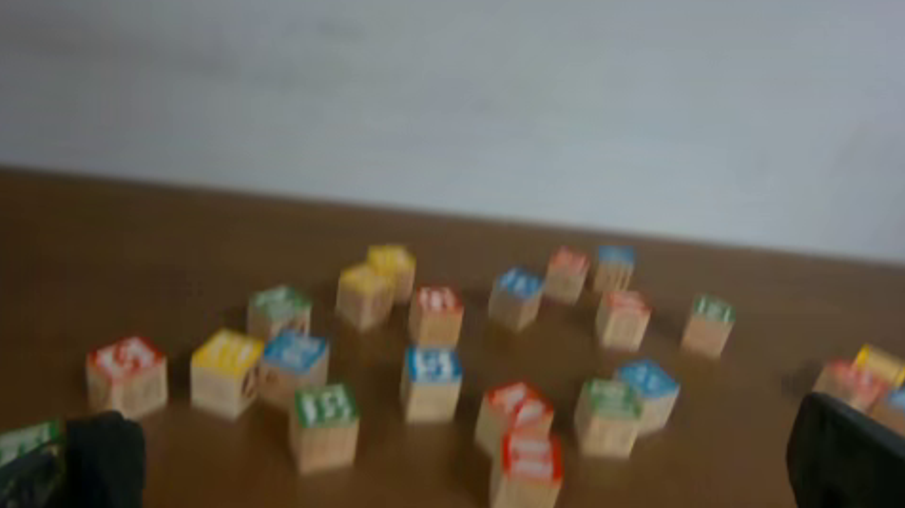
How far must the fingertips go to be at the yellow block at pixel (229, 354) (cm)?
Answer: 29.2 cm
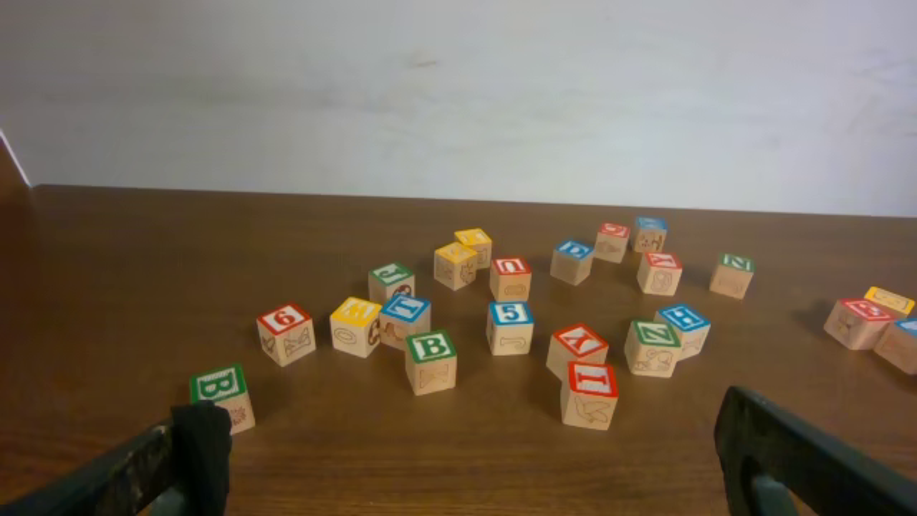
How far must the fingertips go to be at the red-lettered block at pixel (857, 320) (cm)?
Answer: 44.0 cm
